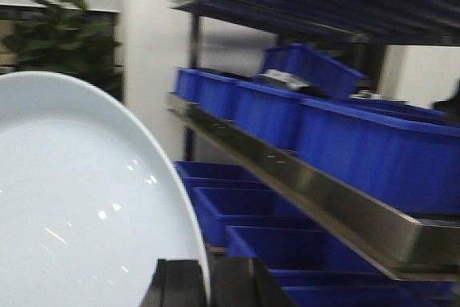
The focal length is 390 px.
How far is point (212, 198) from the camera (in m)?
1.89
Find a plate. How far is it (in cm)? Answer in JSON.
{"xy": [71, 200], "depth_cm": 17.0}
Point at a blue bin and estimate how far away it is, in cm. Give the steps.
Location: (400, 161)
Endpoints: (373, 196), (389, 117)
Size in the image = sqrt((389 - 373)^2 + (196 - 117)^2) = 81 px
True size ≈ 15.2 cm
Distance = focal length * true size / size in the image = 390 * 15.2 / 81 = 73.2 cm
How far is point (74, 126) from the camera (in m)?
0.18
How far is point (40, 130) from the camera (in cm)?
18.2
